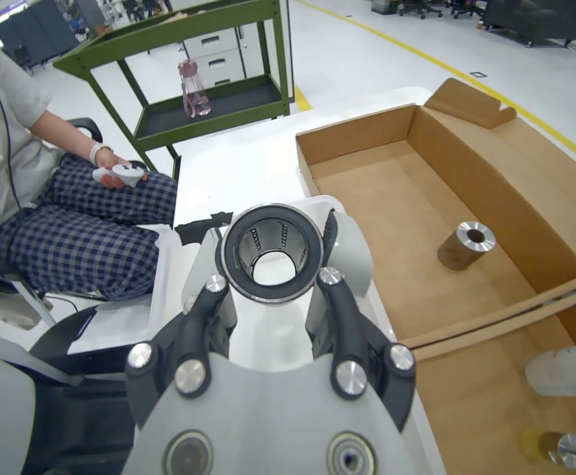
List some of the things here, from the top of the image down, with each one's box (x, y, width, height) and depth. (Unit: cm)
1. green metal cart: [54, 0, 235, 179]; 97.7 cm
2. office chair: [398, 0, 45, 19]; 290.6 cm
3. white drawer cabinet: [195, 48, 49, 40]; 161.0 cm
4. pink water bottle: [178, 59, 33, 59]; 98.5 cm
5. cardboard box: [297, 79, 279, 395]; 34.1 cm
6. metal cylinder: [437, 221, 59, 50]; 21.3 cm

